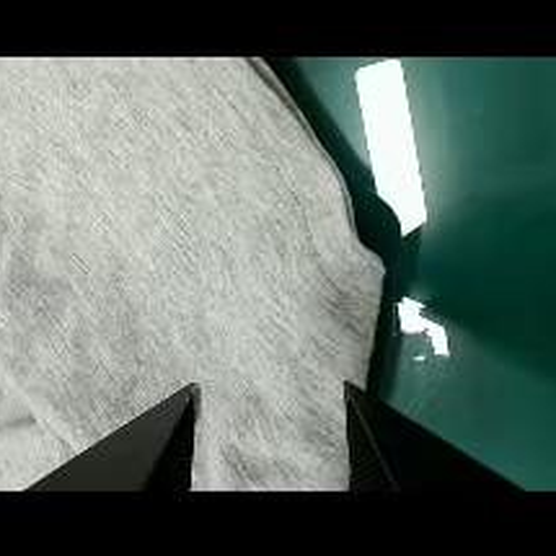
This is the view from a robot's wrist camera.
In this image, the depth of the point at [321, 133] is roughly 7.0 inches.
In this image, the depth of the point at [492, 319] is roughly 6.7 inches.
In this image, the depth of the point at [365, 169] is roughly 6.9 inches.
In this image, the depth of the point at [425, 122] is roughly 6.4 inches.
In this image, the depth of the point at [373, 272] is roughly 7.1 inches.
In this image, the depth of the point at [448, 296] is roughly 6.9 inches.
